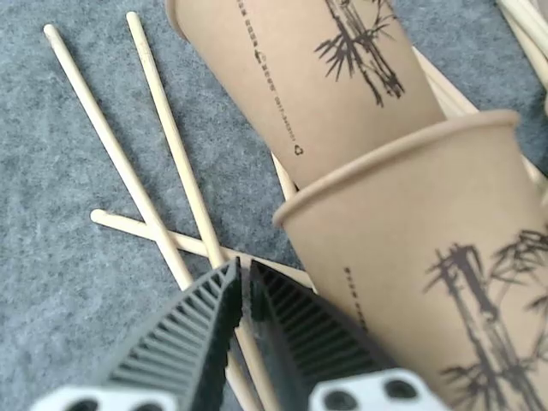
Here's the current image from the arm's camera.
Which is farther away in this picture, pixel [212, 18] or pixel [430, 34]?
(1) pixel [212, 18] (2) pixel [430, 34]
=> 2
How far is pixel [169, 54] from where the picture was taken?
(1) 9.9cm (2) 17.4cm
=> 2
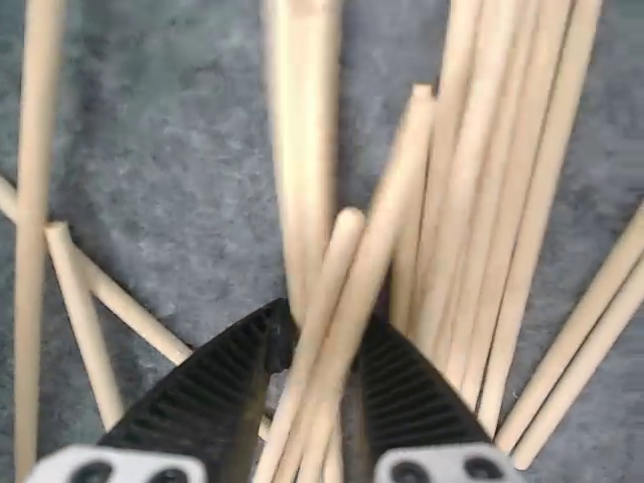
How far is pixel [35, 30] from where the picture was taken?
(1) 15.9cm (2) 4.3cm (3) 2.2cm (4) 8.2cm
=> 4
